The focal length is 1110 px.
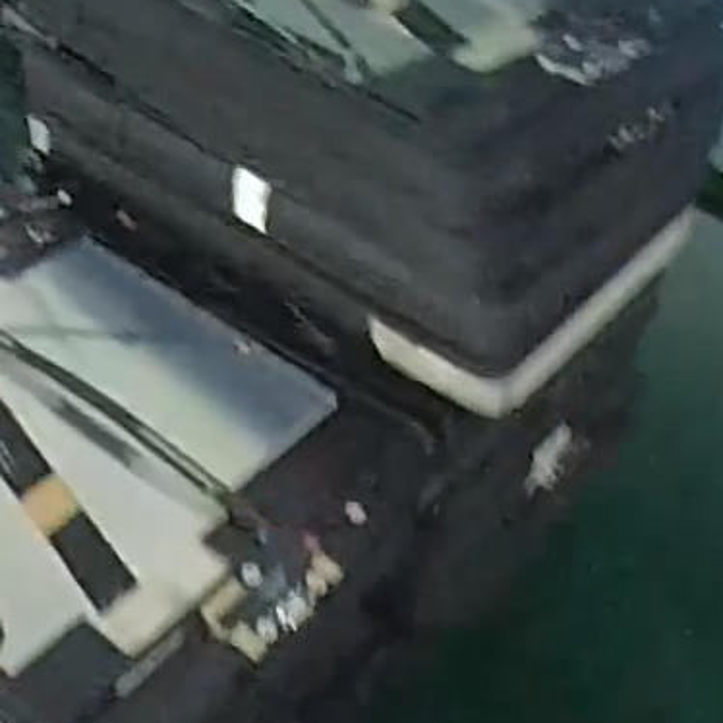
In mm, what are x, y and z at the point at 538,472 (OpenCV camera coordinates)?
(74, 46, 465)

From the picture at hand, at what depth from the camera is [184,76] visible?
1.279ft

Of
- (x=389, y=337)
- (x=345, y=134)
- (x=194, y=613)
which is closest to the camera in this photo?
(x=194, y=613)

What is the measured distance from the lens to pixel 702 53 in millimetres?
385

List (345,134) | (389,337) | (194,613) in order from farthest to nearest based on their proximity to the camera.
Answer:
(389,337) > (345,134) > (194,613)

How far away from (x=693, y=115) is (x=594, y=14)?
2.49 inches

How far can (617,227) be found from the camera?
0.398 metres

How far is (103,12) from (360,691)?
269 mm

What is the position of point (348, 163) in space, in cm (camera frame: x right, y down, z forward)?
(-0.4, -6.2, 34.6)

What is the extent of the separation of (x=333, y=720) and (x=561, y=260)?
0.625 feet

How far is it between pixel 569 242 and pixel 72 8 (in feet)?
0.672

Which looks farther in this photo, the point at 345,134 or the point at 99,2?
the point at 99,2

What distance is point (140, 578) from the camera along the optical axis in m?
0.310

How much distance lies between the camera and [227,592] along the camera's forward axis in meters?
0.306

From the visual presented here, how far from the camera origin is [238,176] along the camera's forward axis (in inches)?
15.68

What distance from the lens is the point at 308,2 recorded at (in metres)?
0.373

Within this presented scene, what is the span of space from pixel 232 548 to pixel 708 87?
0.242 m

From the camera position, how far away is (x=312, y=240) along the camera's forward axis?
38.6 cm

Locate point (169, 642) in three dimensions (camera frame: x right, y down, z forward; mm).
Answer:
(-51, 75, 297)

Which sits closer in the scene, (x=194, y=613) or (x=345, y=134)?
(x=194, y=613)

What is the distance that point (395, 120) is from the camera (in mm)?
325
